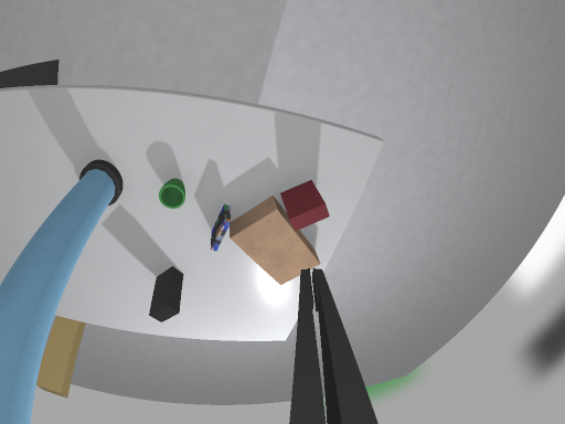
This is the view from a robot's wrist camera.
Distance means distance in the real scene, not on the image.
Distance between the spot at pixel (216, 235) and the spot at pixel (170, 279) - 0.174 m
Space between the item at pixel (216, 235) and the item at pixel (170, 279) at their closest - 0.140 m
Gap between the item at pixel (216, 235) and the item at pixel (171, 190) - 0.074 m
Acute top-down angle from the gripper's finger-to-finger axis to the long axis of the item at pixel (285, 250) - 59°
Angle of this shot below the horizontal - 54°
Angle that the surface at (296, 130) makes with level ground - 0°
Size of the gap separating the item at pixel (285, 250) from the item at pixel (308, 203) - 0.008 m
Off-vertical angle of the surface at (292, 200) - 0°
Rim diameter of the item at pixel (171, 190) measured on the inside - 0.040 m
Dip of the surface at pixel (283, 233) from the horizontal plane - 0°
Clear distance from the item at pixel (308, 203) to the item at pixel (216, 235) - 0.098 m
